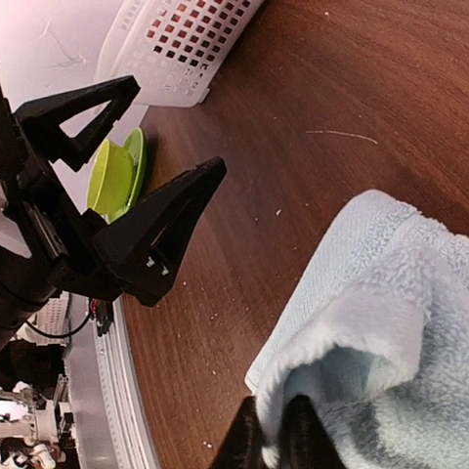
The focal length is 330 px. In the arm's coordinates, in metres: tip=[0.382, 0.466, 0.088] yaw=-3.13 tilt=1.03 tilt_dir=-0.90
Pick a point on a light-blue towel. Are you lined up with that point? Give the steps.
Light-blue towel: pixel (433, 357)
Going straight down, the gripper lands at: (383, 382)
Gap right in the image ≈ 0.033 m
Gap up in the image ≈ 0.013 m
Image right, in the arm's axes = (cos(yaw), sin(yaw)) = (cos(-3.13), sin(-3.13)) = (-1.000, -0.012)
Image up, in the arm's axes = (-sin(yaw), cos(yaw)) = (0.012, -1.000)
Move = gap right * image right + gap up * image up = 0.033 * (-1.000, -0.012) + 0.013 * (0.012, -1.000) = (-0.033, -0.013) m
Target = tip + move = (0.382, 0.466) + (-0.033, -0.013) = (0.349, 0.453) m
Distance to move = sqrt((-0.033)^2 + (-0.013)^2) = 0.035 m
Lined up (within 0.02 m)? 0.035 >= 0.02, so no
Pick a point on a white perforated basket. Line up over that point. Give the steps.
White perforated basket: pixel (170, 43)
Going straight down, the gripper lands at: (383, 382)
Gap right in the image ≈ -0.112 m
Gap up in the image ≈ 0.257 m
Image right, in the arm's axes = (cos(yaw), sin(yaw)) = (cos(-3.13), sin(-3.13)) = (-1.000, -0.012)
Image up, in the arm's axes = (-sin(yaw), cos(yaw)) = (0.012, -1.000)
Move = gap right * image right + gap up * image up = -0.112 * (-1.000, -0.012) + 0.257 * (0.012, -1.000) = (0.115, -0.256) m
Target = tip + move = (0.382, 0.466) + (0.115, -0.256) = (0.497, 0.210) m
Distance to move = sqrt(0.115^2 + (-0.256)^2) = 0.281 m
Lined up to begin with (within 0.02 m)? 0.281 >= 0.02, so no
